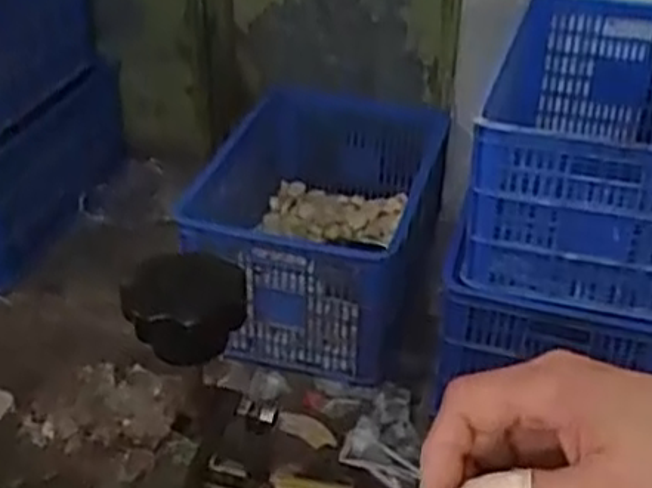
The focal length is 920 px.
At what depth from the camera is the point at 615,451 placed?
28.3 cm

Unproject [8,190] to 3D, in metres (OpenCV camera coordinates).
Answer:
(-0.654, -0.110, 1.921)

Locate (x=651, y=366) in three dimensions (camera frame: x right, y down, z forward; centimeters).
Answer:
(53.0, 19.9, 147.5)

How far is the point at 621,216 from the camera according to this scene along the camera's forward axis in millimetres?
1349

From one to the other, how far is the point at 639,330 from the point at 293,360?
0.633 meters

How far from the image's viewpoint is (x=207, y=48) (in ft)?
6.867

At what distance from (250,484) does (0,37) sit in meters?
1.757

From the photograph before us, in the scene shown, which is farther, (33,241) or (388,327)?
(33,241)

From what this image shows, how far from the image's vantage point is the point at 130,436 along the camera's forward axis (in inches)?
15.55

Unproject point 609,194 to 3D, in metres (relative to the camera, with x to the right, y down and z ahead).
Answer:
(0.410, -0.072, 1.318)

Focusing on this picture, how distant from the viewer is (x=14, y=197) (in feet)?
6.334

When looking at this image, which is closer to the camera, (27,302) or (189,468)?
(189,468)

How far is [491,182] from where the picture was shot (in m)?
1.355

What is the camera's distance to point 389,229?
205.7 cm

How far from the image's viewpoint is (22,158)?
1.950 meters

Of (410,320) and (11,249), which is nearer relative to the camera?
(410,320)

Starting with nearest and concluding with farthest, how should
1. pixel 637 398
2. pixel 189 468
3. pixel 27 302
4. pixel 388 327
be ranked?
pixel 637 398 → pixel 189 468 → pixel 388 327 → pixel 27 302

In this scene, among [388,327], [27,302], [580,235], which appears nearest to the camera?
[580,235]

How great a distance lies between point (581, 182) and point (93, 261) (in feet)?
3.892

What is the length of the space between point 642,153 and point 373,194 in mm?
883

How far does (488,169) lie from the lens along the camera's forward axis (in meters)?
1.346

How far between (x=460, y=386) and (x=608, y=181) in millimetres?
1072
